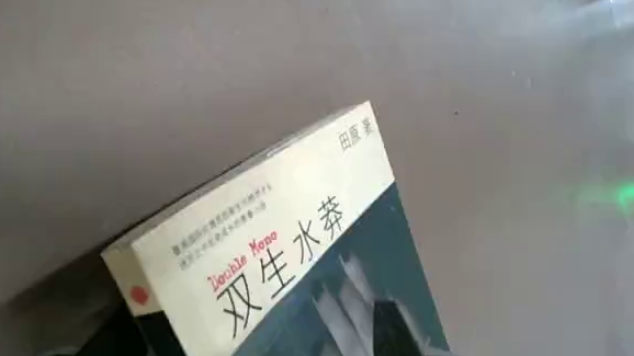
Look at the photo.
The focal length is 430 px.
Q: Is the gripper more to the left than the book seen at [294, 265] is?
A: yes
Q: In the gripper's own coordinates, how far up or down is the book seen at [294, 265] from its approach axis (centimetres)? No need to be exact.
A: up 1
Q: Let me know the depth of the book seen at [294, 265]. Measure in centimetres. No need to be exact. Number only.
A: 17
